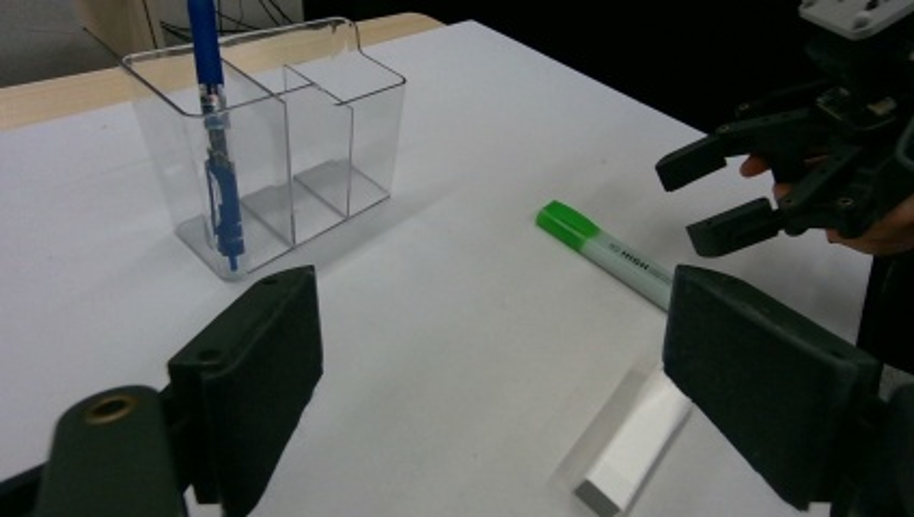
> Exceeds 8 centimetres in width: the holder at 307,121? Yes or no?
yes
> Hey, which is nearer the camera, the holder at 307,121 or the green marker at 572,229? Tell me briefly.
The holder, by the look of it.
